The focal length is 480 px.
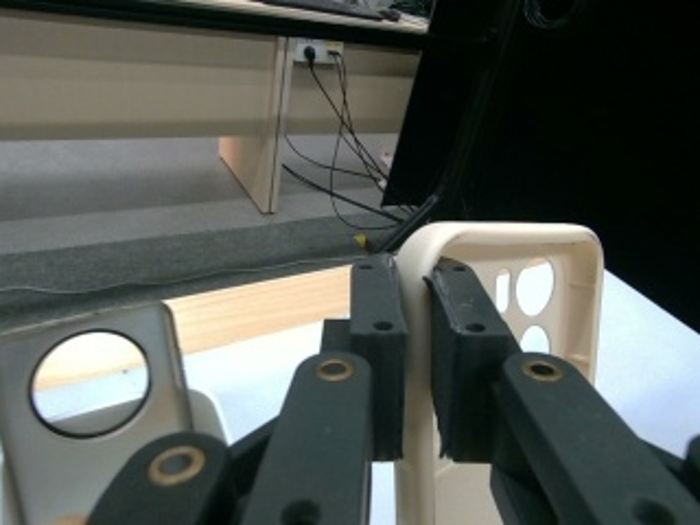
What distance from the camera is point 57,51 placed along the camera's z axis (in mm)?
1316

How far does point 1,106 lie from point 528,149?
4.844 feet

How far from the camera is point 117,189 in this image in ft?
6.249

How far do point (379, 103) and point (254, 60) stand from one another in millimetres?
513

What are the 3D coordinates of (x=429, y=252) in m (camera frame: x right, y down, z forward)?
(0.019, -0.002, 0.109)

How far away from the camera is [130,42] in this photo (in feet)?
4.500

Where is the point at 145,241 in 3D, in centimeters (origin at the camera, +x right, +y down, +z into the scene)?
(-69.5, -7.1, 164.4)

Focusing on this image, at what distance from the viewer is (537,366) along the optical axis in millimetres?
72

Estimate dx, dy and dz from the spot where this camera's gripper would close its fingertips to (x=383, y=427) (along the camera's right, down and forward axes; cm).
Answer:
(-0.8, 2.1, -3.1)

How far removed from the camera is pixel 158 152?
222.2cm

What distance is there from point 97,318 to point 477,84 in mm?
1389

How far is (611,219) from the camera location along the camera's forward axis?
3.771ft

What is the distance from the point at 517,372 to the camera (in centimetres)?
7.0

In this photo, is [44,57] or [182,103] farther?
[182,103]

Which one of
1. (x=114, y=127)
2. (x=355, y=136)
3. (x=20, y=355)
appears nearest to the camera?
(x=20, y=355)

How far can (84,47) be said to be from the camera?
133.5cm

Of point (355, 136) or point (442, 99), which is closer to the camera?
point (442, 99)

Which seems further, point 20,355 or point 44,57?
point 44,57

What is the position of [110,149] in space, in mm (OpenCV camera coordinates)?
(-1077, -508, 2176)

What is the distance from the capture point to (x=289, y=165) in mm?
2313

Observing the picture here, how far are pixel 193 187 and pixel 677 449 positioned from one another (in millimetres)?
1917

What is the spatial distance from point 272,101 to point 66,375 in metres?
1.417

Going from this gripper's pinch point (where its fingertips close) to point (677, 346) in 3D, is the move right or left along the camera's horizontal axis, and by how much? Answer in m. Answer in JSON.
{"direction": "right", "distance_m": 0.358}

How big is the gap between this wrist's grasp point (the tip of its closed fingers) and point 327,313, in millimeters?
396

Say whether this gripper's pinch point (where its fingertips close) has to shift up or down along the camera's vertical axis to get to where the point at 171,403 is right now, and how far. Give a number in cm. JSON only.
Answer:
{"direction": "down", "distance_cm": 6.7}

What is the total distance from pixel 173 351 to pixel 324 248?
152.3 centimetres

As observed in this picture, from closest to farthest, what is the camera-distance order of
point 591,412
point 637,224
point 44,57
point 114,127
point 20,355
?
1. point 591,412
2. point 20,355
3. point 637,224
4. point 44,57
5. point 114,127
